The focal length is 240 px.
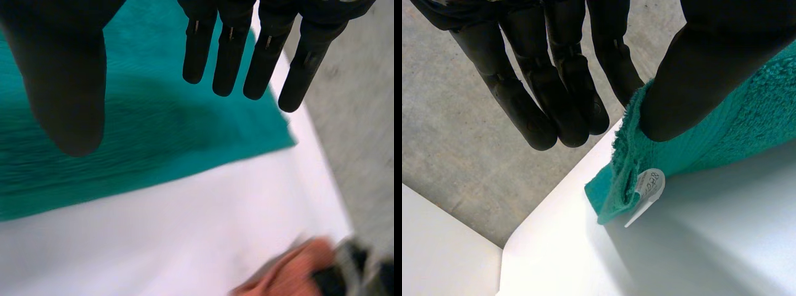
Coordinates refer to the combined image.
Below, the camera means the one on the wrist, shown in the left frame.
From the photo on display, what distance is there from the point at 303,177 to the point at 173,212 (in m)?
0.279

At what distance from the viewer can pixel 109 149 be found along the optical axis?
170 mm

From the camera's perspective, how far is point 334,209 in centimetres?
45.7

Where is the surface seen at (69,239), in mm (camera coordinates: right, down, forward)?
(-71, 53, 137)

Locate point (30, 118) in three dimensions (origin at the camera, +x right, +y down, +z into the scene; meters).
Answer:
(-0.097, -0.016, 0.141)

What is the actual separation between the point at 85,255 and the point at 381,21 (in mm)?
572

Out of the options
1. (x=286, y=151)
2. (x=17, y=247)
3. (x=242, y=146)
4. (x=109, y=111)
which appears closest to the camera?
(x=17, y=247)

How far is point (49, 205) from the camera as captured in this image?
0.136 metres

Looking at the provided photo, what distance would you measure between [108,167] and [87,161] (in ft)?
0.048

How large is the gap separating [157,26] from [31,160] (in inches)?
6.75

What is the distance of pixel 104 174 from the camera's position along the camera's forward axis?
0.162 meters

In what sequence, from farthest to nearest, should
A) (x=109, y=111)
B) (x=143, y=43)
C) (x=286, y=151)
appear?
1. (x=286, y=151)
2. (x=143, y=43)
3. (x=109, y=111)

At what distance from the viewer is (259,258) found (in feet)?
0.811

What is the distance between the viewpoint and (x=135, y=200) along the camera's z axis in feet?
0.560

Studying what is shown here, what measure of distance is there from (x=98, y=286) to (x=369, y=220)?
54.3cm

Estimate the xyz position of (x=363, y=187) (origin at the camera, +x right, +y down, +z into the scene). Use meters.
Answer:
(0.342, 0.083, 0.485)

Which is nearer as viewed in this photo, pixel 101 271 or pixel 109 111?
pixel 101 271

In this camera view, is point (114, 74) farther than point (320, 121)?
No

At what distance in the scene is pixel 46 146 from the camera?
14.3cm

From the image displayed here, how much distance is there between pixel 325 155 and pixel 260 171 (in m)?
0.303

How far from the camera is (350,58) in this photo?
0.471 m

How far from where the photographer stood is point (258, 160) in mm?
306

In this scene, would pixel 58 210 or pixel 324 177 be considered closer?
pixel 58 210
